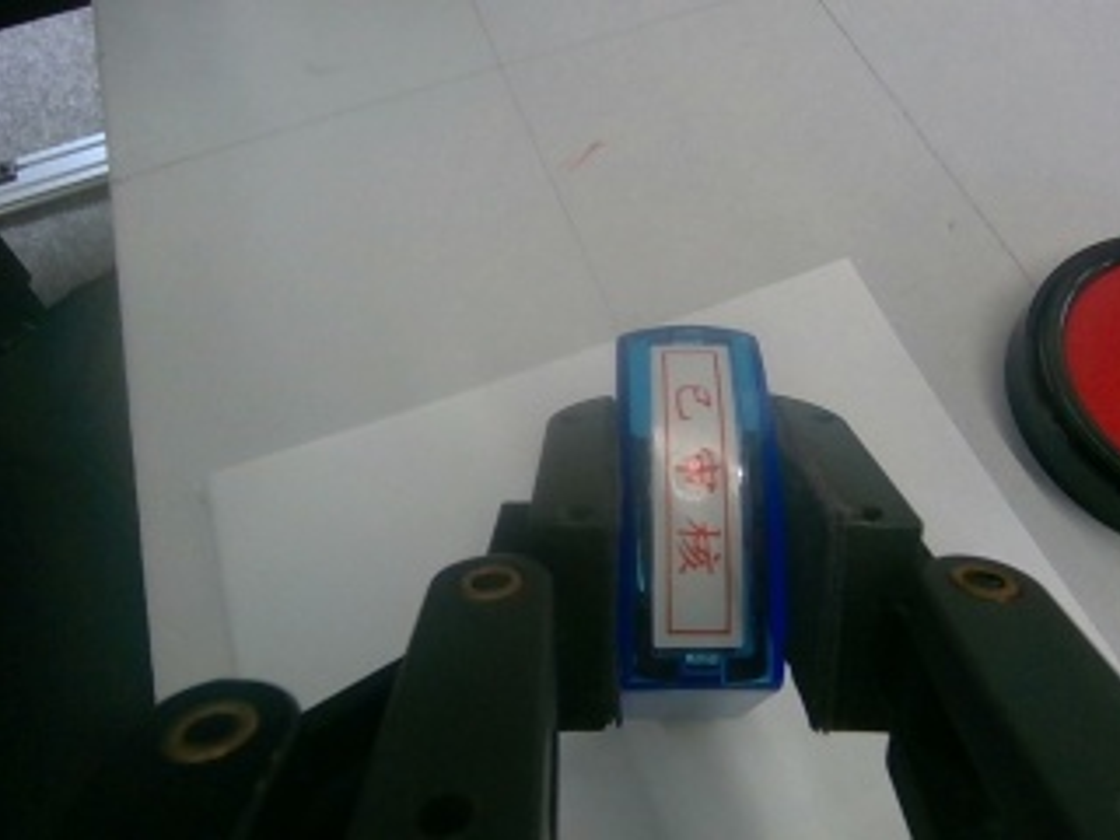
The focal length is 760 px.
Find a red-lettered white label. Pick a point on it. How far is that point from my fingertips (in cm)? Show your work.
Where the fingertips would meet: at (681, 463), depth ~ 11.2 cm
Red-lettered white label: at (691, 456), depth ~ 8.5 cm
Ahead = object depth - fingertip depth = 8.5 - 11.2 = -2.7 cm
Right of the fingertips ~ -0.1 cm
Down from the fingertips ~ -0.2 cm
Total distance = sqrt(ahead**2 + right**2 + down**2) = sqrt((-2.7)**2 + (-0.1)**2 + (-0.2)**2) = 2.7 cm
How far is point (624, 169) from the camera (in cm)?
19.1
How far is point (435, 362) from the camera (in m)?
0.169
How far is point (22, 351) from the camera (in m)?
0.305
